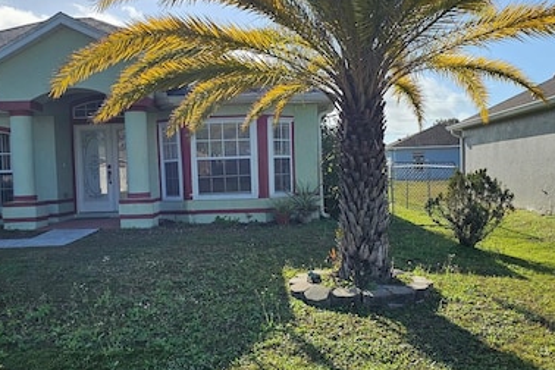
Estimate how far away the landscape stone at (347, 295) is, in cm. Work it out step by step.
Edges: (332, 296), (361, 296)
Actual size: about 35.5 cm
Apparent size = 361 - 332 = 29 px
Focal length: about 540 px
Depth = focal length * actual size / apparent size = 540 * 35.5 / 29 = 661.0 cm
